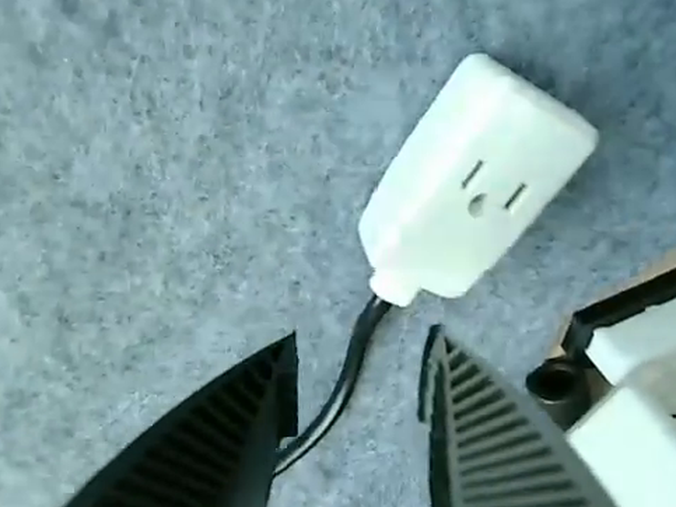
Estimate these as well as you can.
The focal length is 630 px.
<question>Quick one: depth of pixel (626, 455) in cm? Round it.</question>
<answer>16 cm</answer>
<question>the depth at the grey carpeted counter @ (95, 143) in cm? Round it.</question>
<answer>13 cm</answer>
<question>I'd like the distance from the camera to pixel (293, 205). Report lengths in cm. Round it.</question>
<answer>15 cm</answer>
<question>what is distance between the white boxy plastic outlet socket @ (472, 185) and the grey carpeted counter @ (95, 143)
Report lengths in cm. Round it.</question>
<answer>8 cm</answer>
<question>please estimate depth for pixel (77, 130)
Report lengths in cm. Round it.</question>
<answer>13 cm</answer>
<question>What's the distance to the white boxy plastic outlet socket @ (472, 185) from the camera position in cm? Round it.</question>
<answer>13 cm</answer>
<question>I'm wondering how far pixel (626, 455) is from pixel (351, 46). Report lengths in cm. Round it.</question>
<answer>12 cm</answer>
